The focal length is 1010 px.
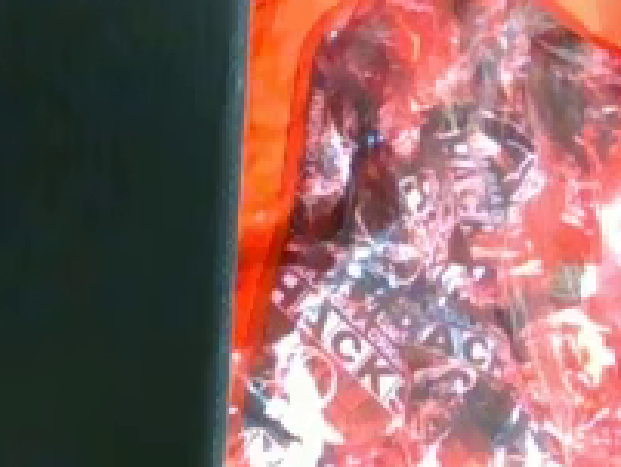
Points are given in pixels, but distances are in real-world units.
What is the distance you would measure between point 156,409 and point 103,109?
3.6cm

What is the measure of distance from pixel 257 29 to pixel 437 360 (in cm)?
5.2

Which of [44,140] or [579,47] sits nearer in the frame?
[44,140]

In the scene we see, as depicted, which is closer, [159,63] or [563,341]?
[159,63]

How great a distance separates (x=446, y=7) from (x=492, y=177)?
1.02 inches

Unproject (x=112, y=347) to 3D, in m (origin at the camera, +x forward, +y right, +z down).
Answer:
(0.111, -0.022, 0.013)

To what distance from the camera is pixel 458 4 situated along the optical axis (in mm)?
135

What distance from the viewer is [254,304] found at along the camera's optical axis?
123mm

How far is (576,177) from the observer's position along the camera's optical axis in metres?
0.16

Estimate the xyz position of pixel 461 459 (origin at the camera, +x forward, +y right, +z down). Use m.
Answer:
(0.147, 0.019, 0.031)

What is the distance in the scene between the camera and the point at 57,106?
4.95 inches

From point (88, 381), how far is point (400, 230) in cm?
4.6

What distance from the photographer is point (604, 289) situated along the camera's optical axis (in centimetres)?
16.5

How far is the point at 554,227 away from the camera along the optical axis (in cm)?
15.7

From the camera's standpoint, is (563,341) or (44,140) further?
(563,341)

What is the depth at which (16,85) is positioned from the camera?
0.13 m

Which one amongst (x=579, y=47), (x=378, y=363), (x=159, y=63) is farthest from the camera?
(x=579, y=47)

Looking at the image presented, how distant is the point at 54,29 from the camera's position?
0.13 meters

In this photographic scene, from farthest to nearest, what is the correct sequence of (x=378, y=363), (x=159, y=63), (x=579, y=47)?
(x=579, y=47), (x=378, y=363), (x=159, y=63)

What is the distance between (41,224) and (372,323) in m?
0.04

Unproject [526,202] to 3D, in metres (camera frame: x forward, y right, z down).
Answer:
(0.153, 0.029, -0.005)

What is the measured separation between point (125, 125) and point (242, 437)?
0.04 metres

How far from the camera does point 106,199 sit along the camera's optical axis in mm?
115
